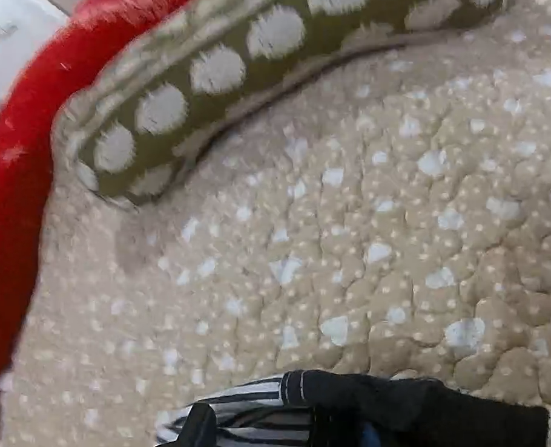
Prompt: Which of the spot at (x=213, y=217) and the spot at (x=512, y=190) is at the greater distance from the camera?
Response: spot at (x=213, y=217)

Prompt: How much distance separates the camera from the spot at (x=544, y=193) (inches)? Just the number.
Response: 5.4

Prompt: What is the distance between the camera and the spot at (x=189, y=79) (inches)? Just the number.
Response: 10.2

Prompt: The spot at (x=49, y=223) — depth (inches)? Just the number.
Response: 18.7

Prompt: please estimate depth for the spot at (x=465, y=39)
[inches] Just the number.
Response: 8.8

